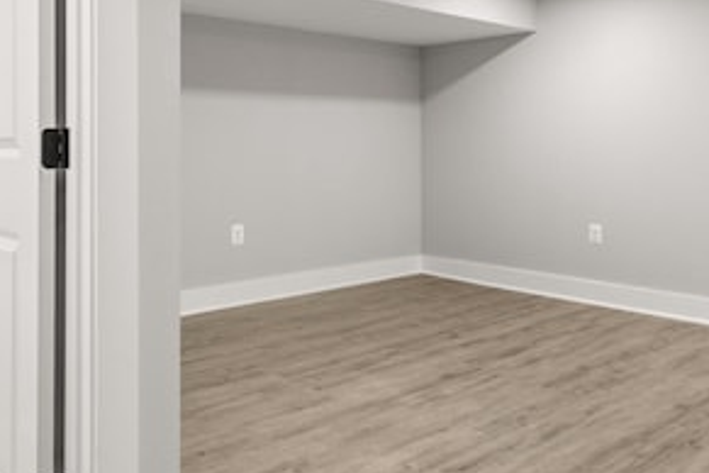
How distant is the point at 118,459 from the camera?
1751 mm

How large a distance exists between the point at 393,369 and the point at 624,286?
2136mm

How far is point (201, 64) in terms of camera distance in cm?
497

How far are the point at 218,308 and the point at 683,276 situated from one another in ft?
10.1

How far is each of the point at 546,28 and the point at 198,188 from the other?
2.80 metres

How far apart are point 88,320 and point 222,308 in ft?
11.7

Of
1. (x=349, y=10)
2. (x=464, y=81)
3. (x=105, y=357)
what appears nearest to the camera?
(x=105, y=357)

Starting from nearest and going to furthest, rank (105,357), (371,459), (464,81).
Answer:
(105,357) → (371,459) → (464,81)

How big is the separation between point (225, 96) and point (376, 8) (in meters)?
1.24

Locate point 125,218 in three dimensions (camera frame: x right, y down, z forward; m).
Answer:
(-0.51, -0.05, 1.69)

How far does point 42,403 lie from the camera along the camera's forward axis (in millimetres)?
1809

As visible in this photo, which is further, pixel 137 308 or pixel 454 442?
pixel 454 442

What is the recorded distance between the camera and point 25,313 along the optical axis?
1.83m

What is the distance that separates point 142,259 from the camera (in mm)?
1734

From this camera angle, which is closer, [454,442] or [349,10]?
[454,442]

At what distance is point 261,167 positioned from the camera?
5.39m

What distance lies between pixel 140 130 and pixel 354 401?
6.66 feet

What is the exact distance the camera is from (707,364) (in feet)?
12.8

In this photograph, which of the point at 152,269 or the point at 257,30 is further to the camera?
the point at 257,30

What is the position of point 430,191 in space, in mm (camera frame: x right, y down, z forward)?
(654, -405, 6436)

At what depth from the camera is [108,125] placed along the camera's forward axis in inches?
64.8

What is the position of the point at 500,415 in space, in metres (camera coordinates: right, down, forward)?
(0.61, 0.73, 3.21)

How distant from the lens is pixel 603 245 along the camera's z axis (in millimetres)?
5276
